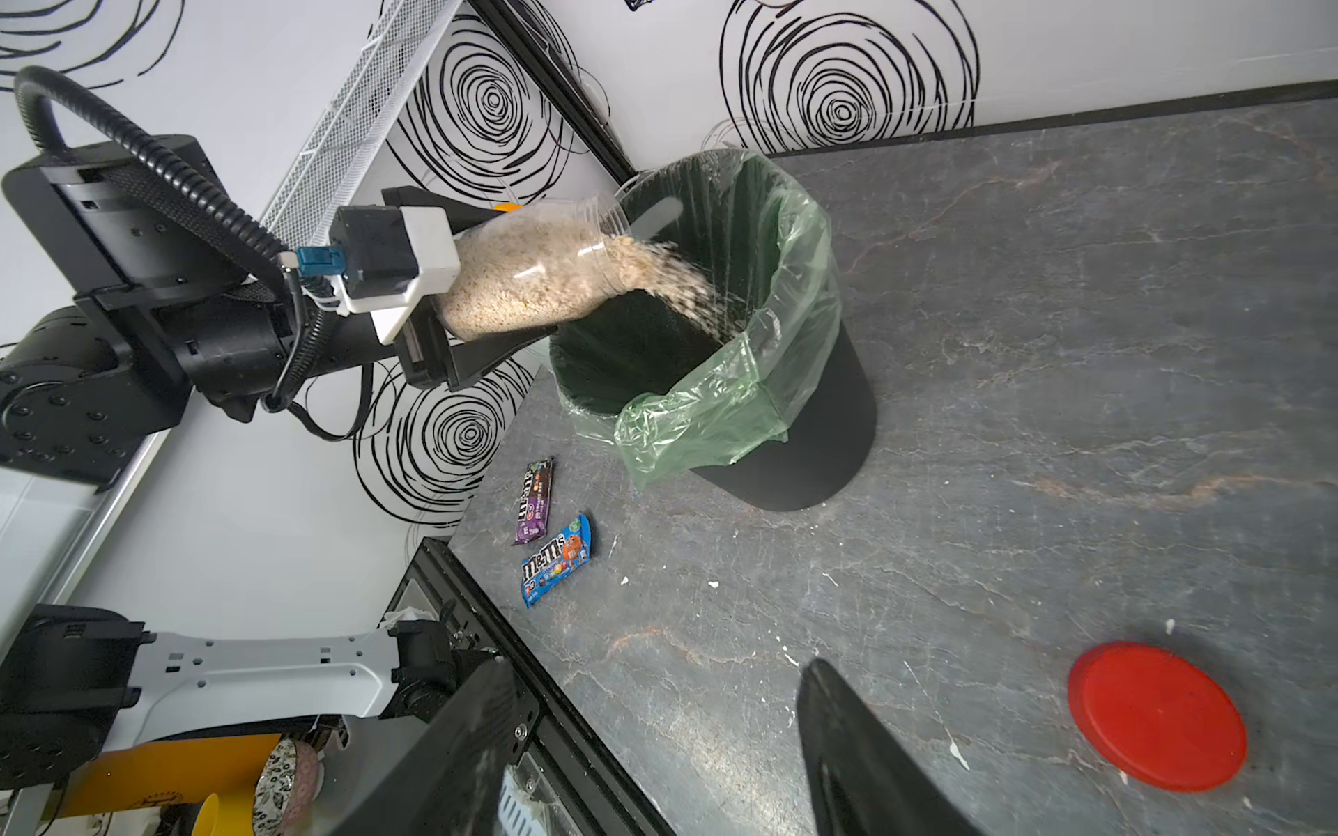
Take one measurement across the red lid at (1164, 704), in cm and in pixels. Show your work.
True size: about 6.7 cm
Edges: (1120, 768), (1192, 665)
Apparent size = sqrt((1192 - 1120)^2 + (768 - 665)^2) = 126 px
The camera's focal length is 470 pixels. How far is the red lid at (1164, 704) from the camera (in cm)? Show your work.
Depth = focal length * true size / apparent size = 470 * 6.7 / 126 = 25.0 cm
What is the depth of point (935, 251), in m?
0.470
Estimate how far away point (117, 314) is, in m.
0.232
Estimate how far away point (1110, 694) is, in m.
0.274
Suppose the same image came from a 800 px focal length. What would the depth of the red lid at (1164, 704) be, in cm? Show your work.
Depth = focal length * true size / apparent size = 800 * 6.7 / 126 = 42.5 cm
